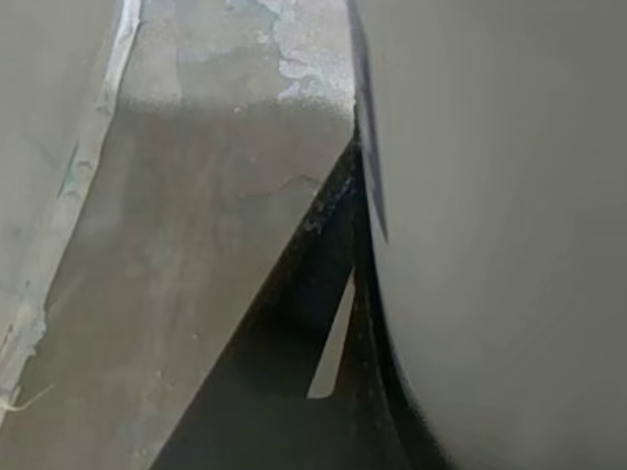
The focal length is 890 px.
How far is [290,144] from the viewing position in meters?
0.284

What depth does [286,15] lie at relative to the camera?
0.965ft

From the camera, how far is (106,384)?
0.271 meters

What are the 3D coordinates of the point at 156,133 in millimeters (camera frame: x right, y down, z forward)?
(-46, -31, 286)

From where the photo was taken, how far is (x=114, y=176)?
283 millimetres

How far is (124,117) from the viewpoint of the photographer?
0.943ft

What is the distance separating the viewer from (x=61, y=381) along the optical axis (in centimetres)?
27.1

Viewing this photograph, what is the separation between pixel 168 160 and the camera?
0.284 m

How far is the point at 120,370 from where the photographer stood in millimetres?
272

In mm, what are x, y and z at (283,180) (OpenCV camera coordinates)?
(-8, -17, 282)

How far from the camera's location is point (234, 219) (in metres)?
0.280

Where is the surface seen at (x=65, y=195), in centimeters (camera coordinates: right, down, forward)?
(-7.0, -1.2, 27.9)
